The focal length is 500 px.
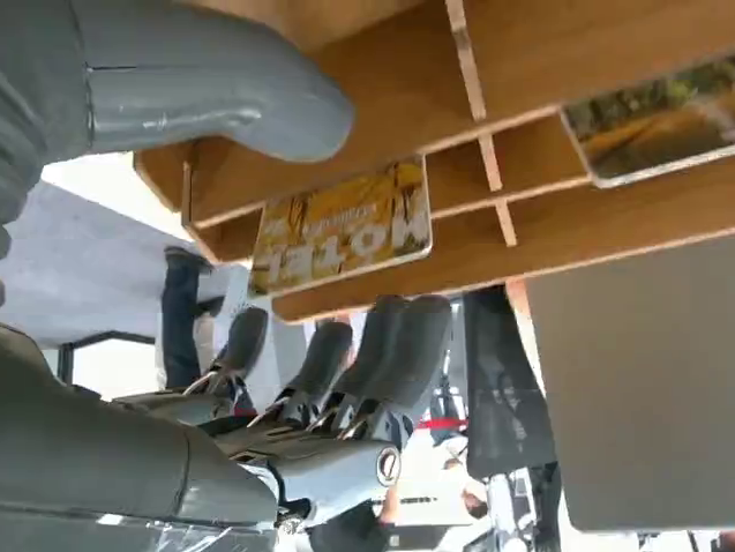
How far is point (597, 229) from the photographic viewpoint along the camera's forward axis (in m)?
0.17

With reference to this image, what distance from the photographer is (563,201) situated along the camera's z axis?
0.575 ft

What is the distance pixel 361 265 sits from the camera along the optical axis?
0.13 m

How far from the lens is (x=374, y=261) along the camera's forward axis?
12.7 centimetres

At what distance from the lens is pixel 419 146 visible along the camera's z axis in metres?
0.14

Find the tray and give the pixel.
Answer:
[599, 57]

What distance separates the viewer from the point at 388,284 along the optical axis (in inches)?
7.36

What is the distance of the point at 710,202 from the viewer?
15.7cm

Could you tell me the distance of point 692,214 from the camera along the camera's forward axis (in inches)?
6.19
